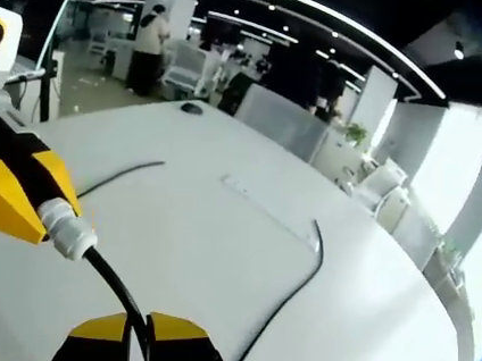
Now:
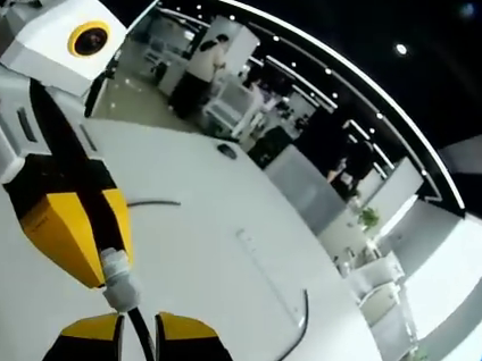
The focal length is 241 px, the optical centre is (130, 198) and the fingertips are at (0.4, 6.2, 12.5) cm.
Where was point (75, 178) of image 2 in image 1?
[1, 149]
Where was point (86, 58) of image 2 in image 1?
out of view
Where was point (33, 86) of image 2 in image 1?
out of view
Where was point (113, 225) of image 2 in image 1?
[47, 179]
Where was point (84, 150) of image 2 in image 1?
[11, 128]
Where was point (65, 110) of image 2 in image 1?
out of view
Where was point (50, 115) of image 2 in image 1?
out of view
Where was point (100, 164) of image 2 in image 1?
[30, 135]
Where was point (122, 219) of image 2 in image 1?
[57, 172]
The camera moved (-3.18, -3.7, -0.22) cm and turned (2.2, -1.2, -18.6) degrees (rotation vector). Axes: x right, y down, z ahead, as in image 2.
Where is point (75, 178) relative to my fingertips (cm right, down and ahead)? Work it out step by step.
In image 1: (1, 149)
Lens distortion: too large to triangulate
Depth ≈ 13.7 cm
Right of the camera = (x − centre x) × depth / focal length = (75 − 130) × 13.7 / 241 = -3.1 cm
Down from the camera = (y − centre y) × depth / focal length = (178 − 198) × 13.7 / 241 = -1.1 cm
Offset = (right, down, depth) − fingertips = (-3.1, -1.1, 13.7) − (0.4, 6.2, 12.5) = (-3.5, -7.3, 1.2) cm
If I closed now, would that point be between the fingertips? no
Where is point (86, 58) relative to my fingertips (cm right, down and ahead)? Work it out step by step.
In image 1: out of view, so can't triangulate
Depth ≈ 13.6 cm
Right of the camera ≈ -2.8 cm
Down from the camera ≈ -9.1 cm
Offset = (right, down, depth) − fingertips = (-2.8, -9.1, 13.6) − (0.4, 6.2, 12.5) = (-3.2, -15.3, 1.1) cm
If I closed now, would that point be between the fingertips? no
